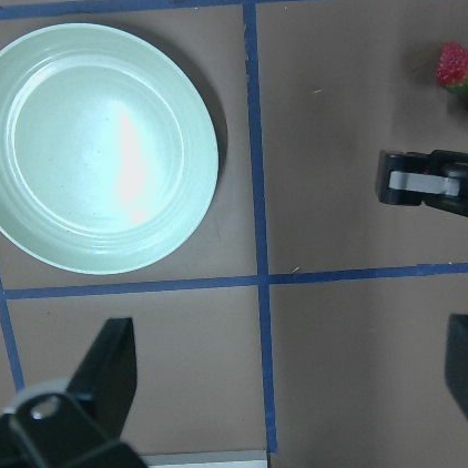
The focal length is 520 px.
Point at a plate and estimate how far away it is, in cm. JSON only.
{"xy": [87, 134], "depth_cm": 41.8}
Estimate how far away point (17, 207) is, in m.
0.428
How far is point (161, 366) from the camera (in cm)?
49.5
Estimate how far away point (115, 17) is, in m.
0.394
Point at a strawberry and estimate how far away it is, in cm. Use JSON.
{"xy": [459, 74], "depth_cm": 38.2}
